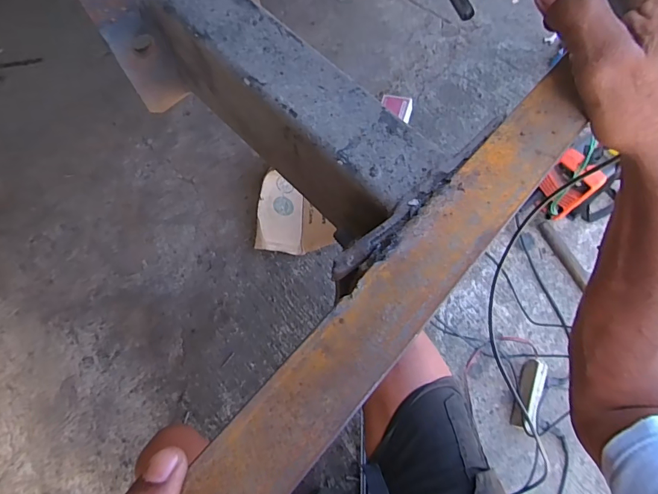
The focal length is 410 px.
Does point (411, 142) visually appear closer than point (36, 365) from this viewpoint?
Yes

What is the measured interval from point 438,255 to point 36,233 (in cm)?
105.0

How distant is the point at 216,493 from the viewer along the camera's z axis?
0.16 metres

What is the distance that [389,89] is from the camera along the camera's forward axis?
1.15 m

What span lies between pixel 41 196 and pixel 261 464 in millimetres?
1080

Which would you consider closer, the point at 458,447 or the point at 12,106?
the point at 458,447

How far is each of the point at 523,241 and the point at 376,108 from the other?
0.86 meters

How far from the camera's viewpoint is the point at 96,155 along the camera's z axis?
3.409 feet

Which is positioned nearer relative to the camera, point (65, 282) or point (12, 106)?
point (65, 282)

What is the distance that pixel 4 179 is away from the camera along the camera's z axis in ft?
3.30

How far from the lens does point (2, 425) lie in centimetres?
78.8

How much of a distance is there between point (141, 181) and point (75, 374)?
1.507 ft

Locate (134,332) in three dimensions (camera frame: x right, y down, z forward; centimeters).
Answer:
(-41.0, 18.0, 86.7)

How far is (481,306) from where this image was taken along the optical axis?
3.010 ft

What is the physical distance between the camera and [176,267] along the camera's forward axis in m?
0.93

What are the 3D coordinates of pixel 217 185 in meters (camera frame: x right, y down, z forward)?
(-0.276, -0.151, 1.016)

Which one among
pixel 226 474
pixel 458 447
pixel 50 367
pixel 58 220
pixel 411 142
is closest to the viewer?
pixel 226 474

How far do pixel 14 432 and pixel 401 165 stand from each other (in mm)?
935

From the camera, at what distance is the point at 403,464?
1.839 ft

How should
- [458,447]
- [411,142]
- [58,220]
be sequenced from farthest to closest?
1. [58,220]
2. [458,447]
3. [411,142]

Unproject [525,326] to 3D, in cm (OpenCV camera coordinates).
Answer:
(43.2, 17.5, 90.4)

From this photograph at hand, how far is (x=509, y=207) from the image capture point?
0.683 ft

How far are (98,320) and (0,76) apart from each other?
794 millimetres
